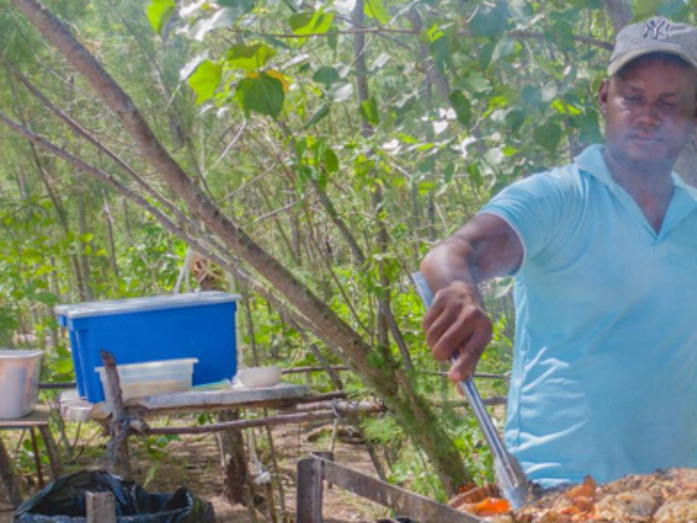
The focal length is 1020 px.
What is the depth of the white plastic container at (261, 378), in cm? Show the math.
Opposite edges: (235, 378), (281, 375)
Real size ≈ 24.3 cm
Size in pixels = √((281 − 235)² + (378 − 375)²) = 46 px
Depth = focal length × real size / size in pixels = 1020 × 24.3 / 46 = 538.8 cm
